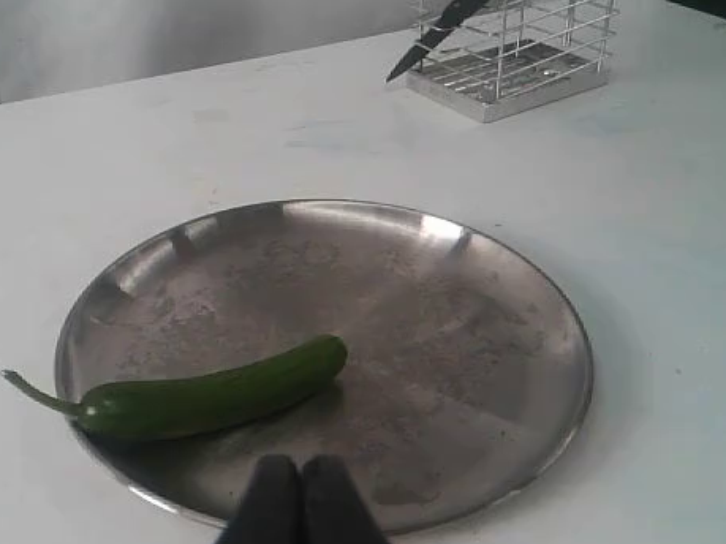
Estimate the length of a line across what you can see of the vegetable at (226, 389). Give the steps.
Real span: about 12.6 cm
Edges: (54, 409), (335, 377)
Span in pixels = sqrt((335 - 54)^2 + (409 - 377)^2) = 283 px
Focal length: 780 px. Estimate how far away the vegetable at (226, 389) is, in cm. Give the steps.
Depth = focal length * real span / span in pixels = 780 * 12.6 / 283 = 34.7 cm
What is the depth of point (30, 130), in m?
0.65
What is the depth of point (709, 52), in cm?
76.9
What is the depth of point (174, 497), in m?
0.31
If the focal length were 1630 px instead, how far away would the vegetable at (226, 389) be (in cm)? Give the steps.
Depth = focal length * real span / span in pixels = 1630 * 12.6 / 283 = 72.6 cm
